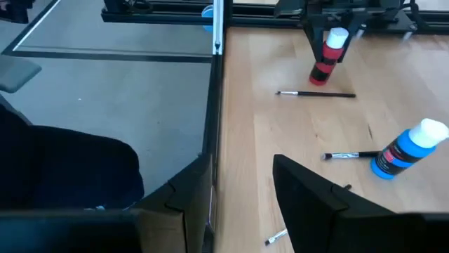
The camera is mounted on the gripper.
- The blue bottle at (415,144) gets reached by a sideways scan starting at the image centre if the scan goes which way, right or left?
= right
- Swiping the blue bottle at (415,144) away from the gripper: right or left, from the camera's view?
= right
